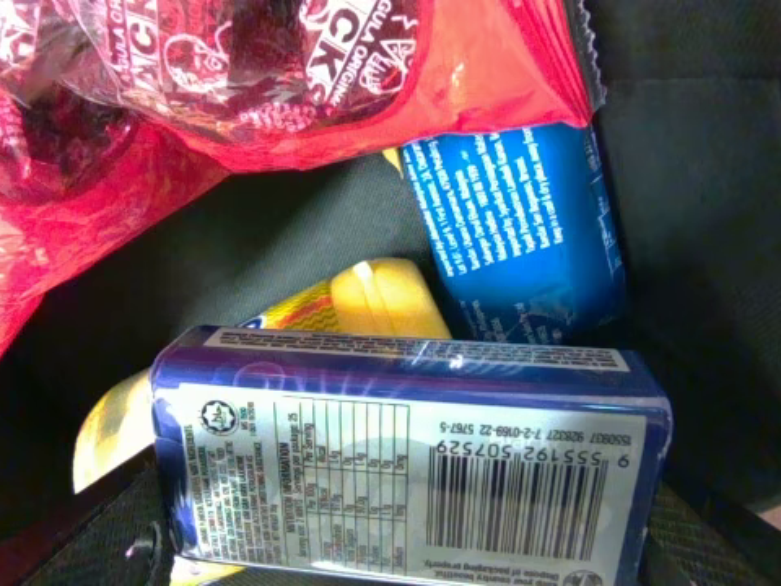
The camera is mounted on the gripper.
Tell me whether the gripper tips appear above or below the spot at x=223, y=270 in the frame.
below
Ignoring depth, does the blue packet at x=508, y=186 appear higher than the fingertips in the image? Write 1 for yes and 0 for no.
1
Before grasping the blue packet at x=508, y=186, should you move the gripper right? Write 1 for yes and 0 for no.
1
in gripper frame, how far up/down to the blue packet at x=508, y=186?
up 0.045 m
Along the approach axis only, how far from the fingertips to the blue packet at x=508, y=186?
0.039 m
